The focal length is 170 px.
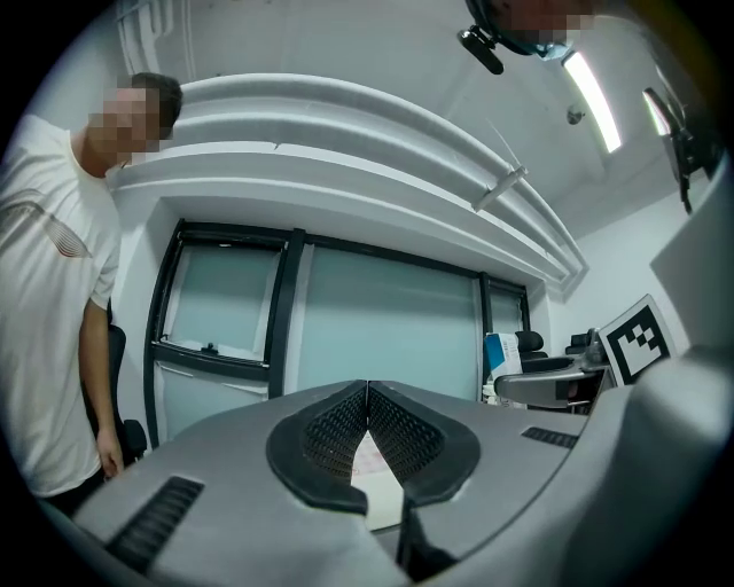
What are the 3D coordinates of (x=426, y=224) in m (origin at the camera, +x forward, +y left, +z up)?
(1.074, -0.387, 0.463)

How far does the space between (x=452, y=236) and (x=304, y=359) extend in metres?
1.295

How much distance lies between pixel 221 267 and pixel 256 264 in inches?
9.56

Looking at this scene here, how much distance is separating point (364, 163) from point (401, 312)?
0.991 m

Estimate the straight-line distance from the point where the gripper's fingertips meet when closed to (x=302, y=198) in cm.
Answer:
100.4

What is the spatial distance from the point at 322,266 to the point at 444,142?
989 mm

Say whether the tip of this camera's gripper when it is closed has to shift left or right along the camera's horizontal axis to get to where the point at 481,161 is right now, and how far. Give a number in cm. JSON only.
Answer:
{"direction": "right", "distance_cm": 56.5}

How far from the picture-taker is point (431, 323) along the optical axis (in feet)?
4.271

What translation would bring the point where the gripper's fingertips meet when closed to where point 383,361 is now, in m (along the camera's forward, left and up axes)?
(1.029, -0.100, -0.416)

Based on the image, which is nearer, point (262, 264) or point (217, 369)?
point (217, 369)

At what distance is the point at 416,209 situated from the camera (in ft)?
3.489

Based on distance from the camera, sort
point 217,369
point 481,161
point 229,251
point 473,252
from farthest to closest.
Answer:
1. point 473,252
2. point 229,251
3. point 217,369
4. point 481,161

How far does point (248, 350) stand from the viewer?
2.975 feet

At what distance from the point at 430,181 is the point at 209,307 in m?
1.540

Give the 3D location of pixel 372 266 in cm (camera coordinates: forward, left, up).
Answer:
(124.6, -3.1, 19.7)

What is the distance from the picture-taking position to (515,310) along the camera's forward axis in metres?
1.715

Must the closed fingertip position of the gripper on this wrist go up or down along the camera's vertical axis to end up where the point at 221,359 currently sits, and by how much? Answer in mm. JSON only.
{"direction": "down", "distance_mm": 329}

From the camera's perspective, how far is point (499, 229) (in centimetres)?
118.9

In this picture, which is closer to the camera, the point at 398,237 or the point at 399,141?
the point at 399,141

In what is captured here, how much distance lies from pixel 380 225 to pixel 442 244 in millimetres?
485

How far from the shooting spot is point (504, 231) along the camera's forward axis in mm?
1192

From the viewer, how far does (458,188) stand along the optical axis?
866mm

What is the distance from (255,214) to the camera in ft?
2.920

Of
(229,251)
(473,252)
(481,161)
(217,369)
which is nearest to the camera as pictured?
(481,161)

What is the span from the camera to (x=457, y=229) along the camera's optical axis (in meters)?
1.167

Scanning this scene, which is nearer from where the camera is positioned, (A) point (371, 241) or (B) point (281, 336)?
(B) point (281, 336)

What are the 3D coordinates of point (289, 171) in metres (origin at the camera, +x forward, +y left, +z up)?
(0.810, 0.442, 0.692)
